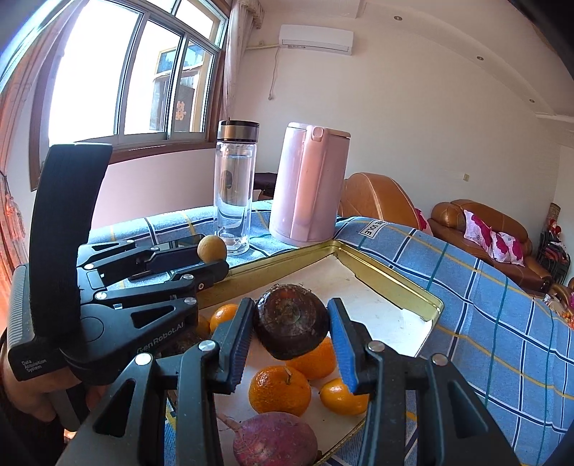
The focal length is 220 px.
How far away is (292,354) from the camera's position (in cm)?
10.5

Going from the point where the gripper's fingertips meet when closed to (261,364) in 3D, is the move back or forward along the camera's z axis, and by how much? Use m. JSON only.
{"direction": "forward", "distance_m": 0.051}

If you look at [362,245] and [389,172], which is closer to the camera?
[362,245]

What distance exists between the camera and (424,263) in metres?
0.341

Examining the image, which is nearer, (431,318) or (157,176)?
(431,318)

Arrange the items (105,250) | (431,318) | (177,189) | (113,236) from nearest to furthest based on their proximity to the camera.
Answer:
1. (105,250)
2. (431,318)
3. (113,236)
4. (177,189)

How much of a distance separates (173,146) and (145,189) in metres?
0.389

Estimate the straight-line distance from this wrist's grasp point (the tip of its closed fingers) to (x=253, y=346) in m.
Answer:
0.098

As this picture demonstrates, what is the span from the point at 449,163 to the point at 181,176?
287.0 centimetres

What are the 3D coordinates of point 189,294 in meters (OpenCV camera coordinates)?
(-0.064, 0.030, 0.128)

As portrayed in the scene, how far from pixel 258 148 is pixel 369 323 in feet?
8.049

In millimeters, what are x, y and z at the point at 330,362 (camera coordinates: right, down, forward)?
(33, 93, 159)

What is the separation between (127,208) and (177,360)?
1410 millimetres

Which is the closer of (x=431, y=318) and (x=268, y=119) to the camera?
(x=431, y=318)

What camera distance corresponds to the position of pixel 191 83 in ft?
4.839

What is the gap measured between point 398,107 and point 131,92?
8.188 feet

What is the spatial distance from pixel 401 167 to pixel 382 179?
1.138m

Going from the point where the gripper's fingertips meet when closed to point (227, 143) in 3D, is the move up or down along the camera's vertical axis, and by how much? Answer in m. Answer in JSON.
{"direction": "up", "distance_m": 0.189}

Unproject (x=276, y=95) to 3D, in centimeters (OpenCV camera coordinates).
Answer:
(-14.7, -168.1, 201.6)

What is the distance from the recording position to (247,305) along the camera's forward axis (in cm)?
10.9

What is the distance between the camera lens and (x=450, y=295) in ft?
0.921

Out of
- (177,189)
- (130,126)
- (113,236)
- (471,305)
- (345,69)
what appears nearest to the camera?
(471,305)

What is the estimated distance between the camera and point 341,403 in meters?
0.129

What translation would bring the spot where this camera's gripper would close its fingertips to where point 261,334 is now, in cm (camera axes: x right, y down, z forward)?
(-1.6, 0.9, -2.2)

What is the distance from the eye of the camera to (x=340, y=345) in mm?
85

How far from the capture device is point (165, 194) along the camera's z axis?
1405 millimetres

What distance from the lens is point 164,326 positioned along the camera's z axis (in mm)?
91
